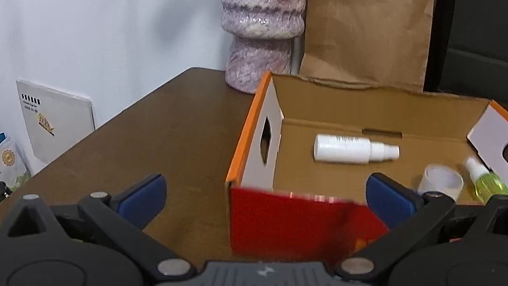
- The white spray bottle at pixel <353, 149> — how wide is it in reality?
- 1.1 inches
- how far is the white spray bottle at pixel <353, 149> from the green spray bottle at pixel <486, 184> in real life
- 6.1 inches or so.
